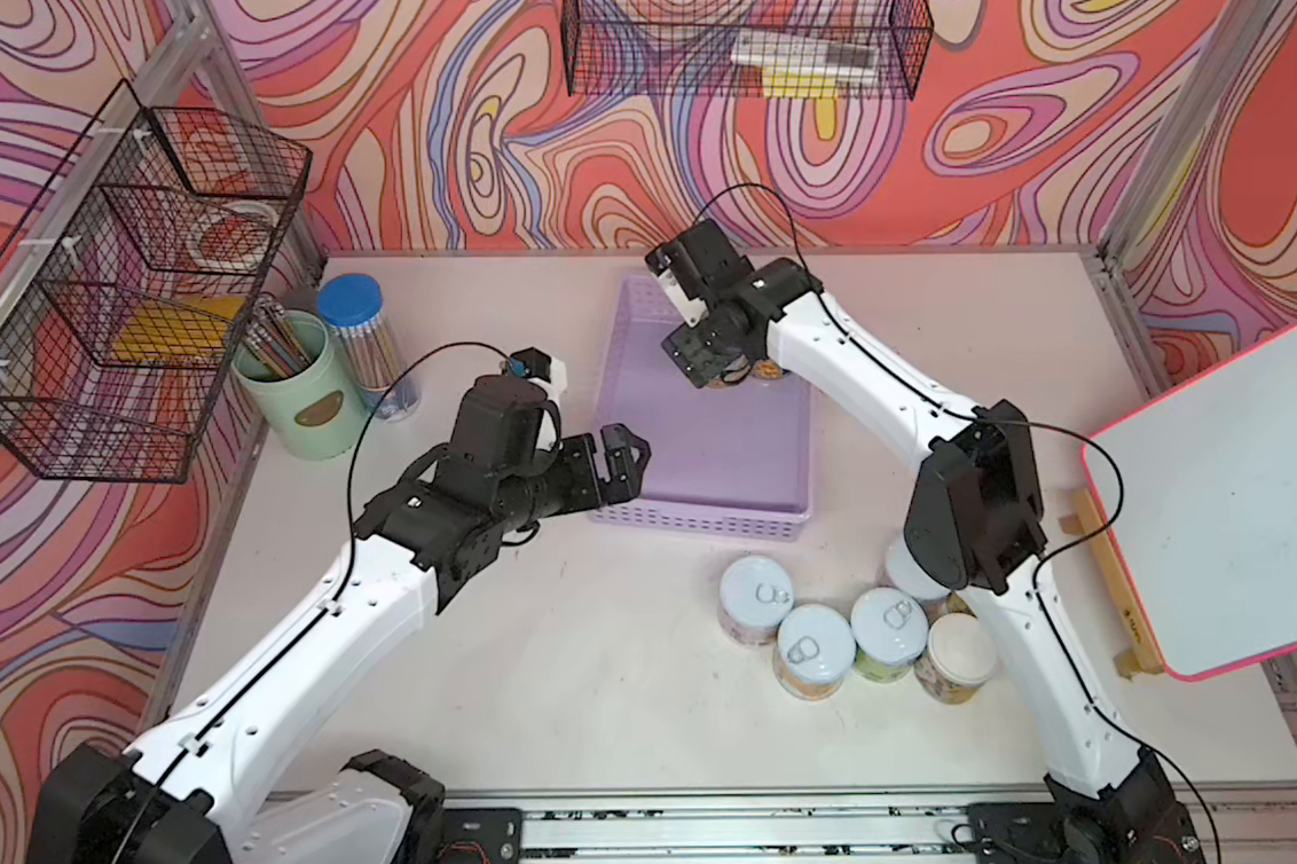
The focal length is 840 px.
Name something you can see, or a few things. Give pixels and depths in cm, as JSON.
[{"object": "green pencil cup", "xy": [285, 363], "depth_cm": 93.4}, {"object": "yellow item in wire basket", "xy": [155, 331], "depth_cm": 72.8}, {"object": "beige lid can", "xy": [961, 652], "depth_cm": 79.8}]
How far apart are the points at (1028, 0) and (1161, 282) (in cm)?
45.0
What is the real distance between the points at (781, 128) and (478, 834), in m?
0.865
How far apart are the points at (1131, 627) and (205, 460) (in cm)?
103.4
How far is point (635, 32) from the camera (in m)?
1.011
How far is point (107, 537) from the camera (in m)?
0.833
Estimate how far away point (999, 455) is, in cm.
64.7
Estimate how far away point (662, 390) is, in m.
0.921
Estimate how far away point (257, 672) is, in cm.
46.1
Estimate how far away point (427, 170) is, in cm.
115.1
